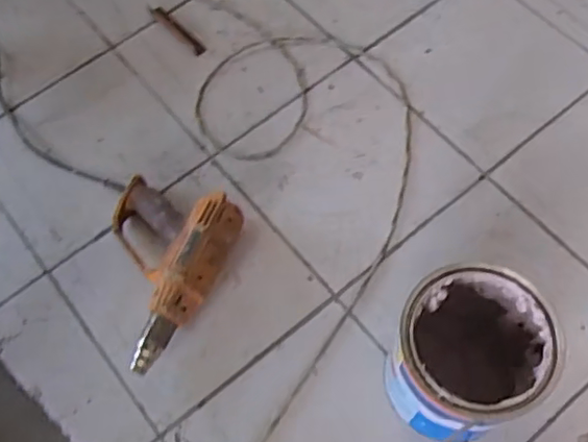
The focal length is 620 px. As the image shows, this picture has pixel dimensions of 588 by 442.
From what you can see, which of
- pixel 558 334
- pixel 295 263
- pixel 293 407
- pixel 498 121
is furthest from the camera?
pixel 498 121

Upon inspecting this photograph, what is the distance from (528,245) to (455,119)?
0.237 metres

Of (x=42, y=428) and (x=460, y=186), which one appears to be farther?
(x=460, y=186)

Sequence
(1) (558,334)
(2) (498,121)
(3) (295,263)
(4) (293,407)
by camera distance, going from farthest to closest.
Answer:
(2) (498,121), (3) (295,263), (4) (293,407), (1) (558,334)

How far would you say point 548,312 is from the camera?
65.1cm

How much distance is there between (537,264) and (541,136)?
222mm

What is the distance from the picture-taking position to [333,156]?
99.9 centimetres

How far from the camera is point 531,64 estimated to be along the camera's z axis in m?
1.054

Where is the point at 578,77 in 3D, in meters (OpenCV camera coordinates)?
(0.476, -0.240, 1.039)

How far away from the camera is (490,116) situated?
3.311ft

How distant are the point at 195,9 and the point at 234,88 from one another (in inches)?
7.87

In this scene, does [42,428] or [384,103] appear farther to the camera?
[384,103]

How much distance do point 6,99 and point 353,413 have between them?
31.82 inches

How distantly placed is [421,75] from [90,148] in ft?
1.888

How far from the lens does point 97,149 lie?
104.0cm

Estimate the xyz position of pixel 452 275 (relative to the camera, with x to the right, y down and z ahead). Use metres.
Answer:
(0.174, 0.060, 0.681)

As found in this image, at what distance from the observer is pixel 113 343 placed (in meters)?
0.890

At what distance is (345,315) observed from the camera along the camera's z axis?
876 millimetres

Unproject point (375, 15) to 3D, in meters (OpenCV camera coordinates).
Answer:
(0.149, -0.376, 1.133)

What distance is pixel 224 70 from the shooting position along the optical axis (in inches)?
42.74

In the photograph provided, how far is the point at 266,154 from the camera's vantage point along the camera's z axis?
1.005 meters

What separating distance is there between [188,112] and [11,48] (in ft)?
1.287
